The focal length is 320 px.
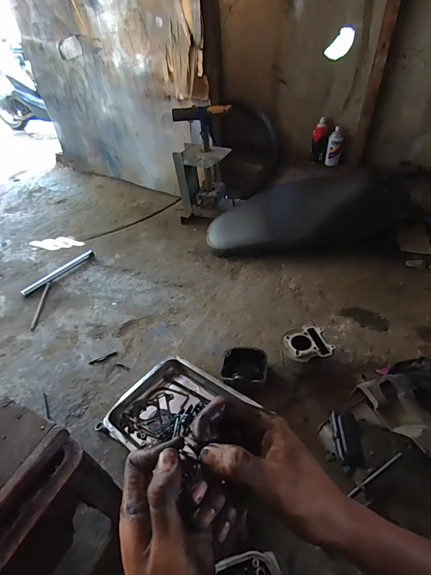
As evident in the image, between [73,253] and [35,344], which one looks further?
[73,253]

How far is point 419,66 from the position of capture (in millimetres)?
1141

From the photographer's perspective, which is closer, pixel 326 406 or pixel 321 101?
pixel 326 406

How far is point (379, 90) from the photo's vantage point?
1228mm

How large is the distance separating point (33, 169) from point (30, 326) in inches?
63.71

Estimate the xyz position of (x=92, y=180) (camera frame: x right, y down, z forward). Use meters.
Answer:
(-0.779, -0.679, 2.041)

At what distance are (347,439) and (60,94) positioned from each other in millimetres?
2124

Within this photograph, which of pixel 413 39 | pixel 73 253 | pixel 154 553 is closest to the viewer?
pixel 154 553

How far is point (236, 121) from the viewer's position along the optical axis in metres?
1.473

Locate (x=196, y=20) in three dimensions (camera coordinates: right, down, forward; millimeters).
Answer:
(-68, -928, 1118)

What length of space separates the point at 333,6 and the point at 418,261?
956mm

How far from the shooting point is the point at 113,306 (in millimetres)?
1212

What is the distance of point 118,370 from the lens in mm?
1008

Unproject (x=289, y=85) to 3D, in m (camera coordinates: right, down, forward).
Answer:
(0.318, -0.870, 1.388)

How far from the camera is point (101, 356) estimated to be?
1.047 m

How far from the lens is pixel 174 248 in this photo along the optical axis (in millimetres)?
1437

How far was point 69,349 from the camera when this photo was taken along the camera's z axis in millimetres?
1082

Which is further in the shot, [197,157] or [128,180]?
[128,180]

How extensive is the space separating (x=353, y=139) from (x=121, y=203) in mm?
1195

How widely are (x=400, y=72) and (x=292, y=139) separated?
0.471 meters

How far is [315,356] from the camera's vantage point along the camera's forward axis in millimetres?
817

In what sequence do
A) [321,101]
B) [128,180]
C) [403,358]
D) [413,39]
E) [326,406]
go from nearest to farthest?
1. [326,406]
2. [403,358]
3. [413,39]
4. [321,101]
5. [128,180]

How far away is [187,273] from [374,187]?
2.483 ft
